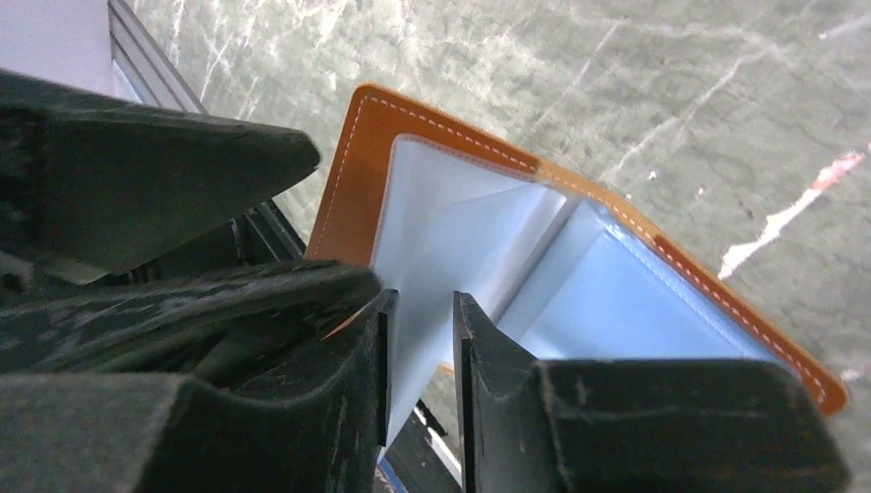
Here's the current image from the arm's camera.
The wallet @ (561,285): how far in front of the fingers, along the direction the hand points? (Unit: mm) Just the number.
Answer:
6
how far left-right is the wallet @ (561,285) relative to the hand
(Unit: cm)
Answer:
4.6 right
